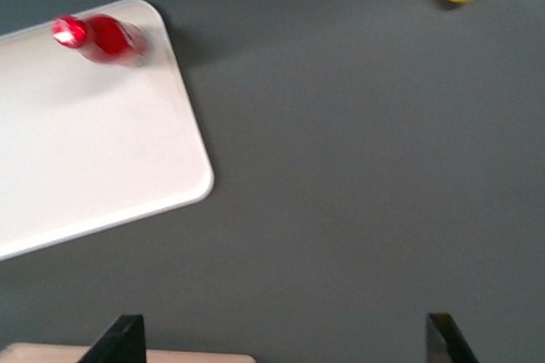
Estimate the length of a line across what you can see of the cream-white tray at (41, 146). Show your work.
Real size: about 27.0 cm
Edge pixels: (17, 32), (77, 235)
Apparent size = sqrt((77 - 17)^2 + (235 - 32)^2) = 212 px
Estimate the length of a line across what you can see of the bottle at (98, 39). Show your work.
Real size: about 4.7 cm
Edge pixels: (97, 62), (100, 15)
Apparent size = sqrt((100 - 97)^2 + (62 - 15)^2) = 47 px
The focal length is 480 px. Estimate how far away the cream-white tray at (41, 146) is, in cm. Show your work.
Depth = focal length * real size / apparent size = 480 * 27.0 / 212 = 61.1 cm
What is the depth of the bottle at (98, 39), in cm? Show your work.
Depth = focal length * real size / apparent size = 480 * 4.7 / 47 = 48.0 cm
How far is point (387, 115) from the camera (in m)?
0.638
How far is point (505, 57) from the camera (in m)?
0.637
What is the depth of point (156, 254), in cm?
64.5
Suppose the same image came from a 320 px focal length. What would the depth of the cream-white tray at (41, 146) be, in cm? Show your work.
Depth = focal length * real size / apparent size = 320 * 27.0 / 212 = 40.8 cm
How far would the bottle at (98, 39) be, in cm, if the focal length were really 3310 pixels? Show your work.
Depth = focal length * real size / apparent size = 3310 * 4.7 / 47 = 331.0 cm
